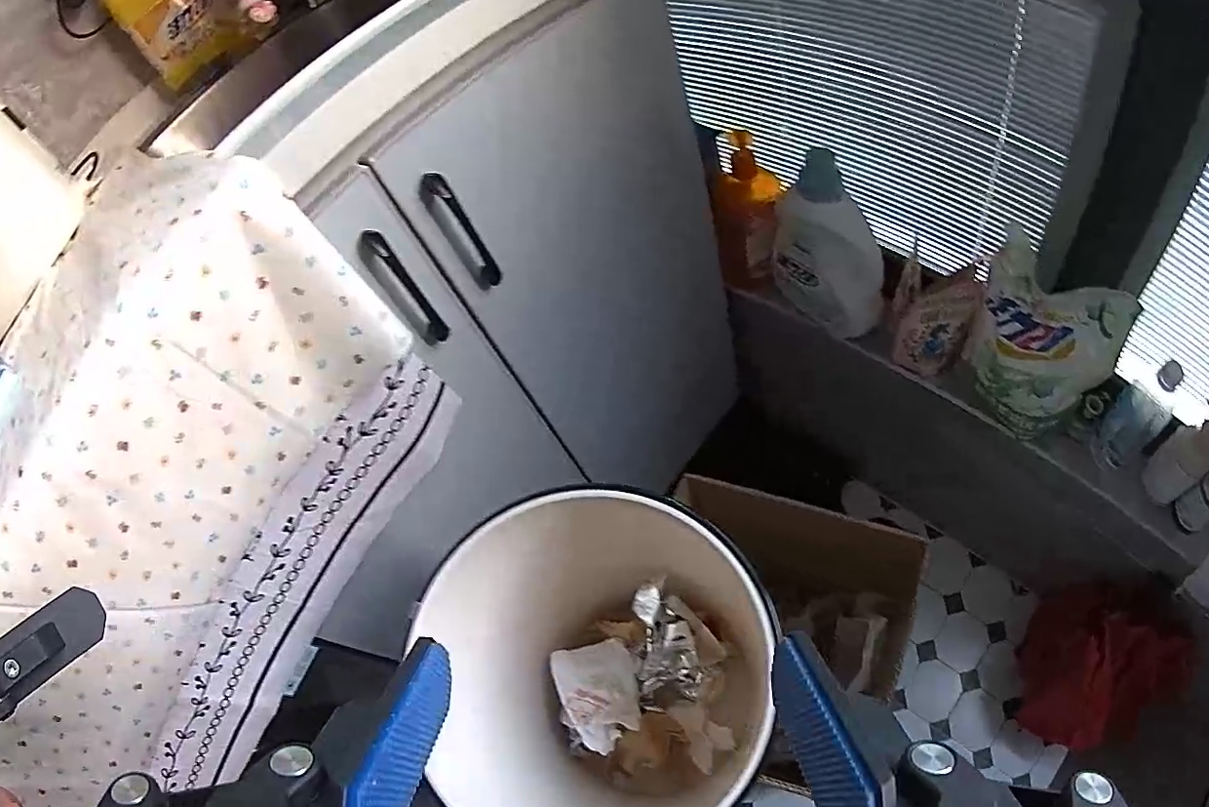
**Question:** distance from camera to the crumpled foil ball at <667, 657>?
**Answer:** 52.2cm

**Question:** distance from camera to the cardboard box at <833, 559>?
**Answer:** 67.7cm

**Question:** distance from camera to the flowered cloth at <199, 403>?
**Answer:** 30.2cm

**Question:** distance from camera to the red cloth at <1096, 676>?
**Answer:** 60.5cm

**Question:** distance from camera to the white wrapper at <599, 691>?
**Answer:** 51.3cm

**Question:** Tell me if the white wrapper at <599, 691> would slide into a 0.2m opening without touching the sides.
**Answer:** yep

